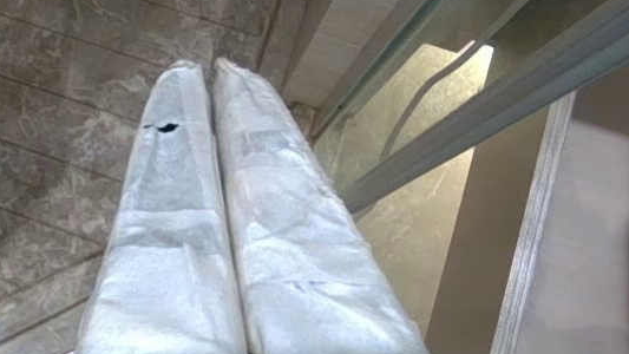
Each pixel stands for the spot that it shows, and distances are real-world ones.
The spot at pixel <364, 12> and the spot at pixel <603, 336> are 33 centimetres apart.
In terms of distance to the camera, between the spot at pixel <464, 39> and the spot at pixel <79, 37> the larger belongs to the spot at pixel <79, 37>.
The spot at pixel <282, 28> has a depth from the camera of 95 centimetres.
The range from the camera to the spot at pixel <364, 12> is 64 centimetres.
Comparing the spot at pixel <603, 336> with the spot at pixel <10, 131>, the nearer to the camera is the spot at pixel <603, 336>.
The distance from the camera to the spot at pixel <30, 93> is 86 centimetres.
